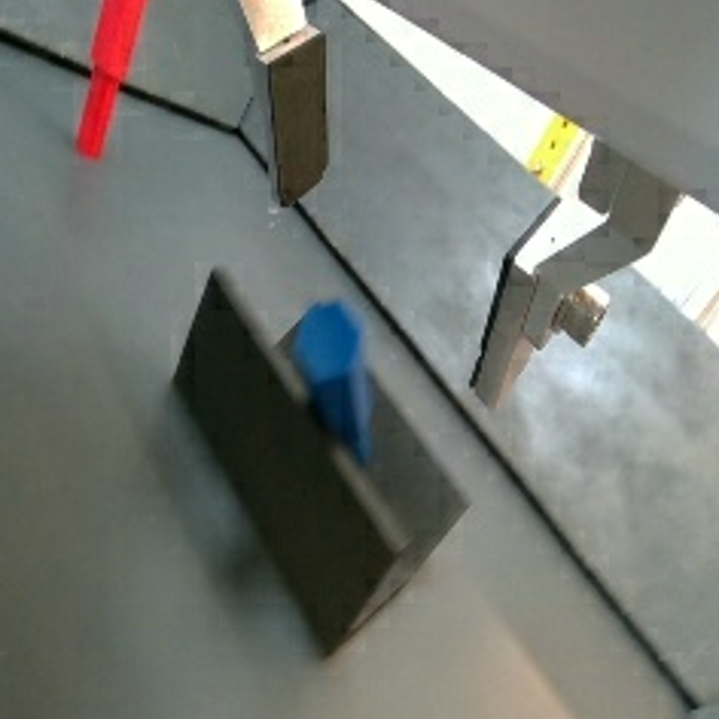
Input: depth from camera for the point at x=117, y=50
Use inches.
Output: Approx. 11.1in
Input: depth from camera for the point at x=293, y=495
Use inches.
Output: Approx. 7.2in
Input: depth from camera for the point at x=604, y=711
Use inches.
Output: Approx. 10.0in
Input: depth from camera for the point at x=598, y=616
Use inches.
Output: Approx. 12.4in
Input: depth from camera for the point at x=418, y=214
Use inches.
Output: Approx. 18.2in
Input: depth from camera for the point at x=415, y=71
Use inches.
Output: Approx. 21.2in
